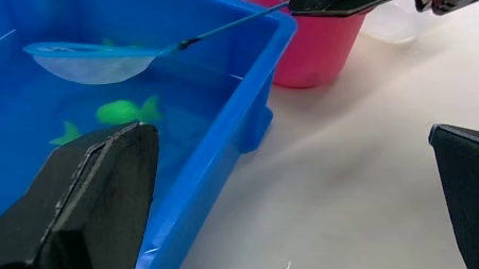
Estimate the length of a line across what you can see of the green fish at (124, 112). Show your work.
Physical size ≈ 3.8 cm
Opposite edges: (96, 116), (157, 108)
Apparent size = √((157 - 96)² + (116 - 108)²) = 62 px
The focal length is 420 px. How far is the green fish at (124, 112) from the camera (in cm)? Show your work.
Depth = focal length · physical size / apparent size = 420 · 3.8 / 62 = 25.7 cm
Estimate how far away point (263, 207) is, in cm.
24.8
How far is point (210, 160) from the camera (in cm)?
17.2
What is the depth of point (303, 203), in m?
0.256
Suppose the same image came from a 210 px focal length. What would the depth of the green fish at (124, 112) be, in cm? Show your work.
Depth = focal length · physical size / apparent size = 210 · 3.8 / 62 = 12.9 cm
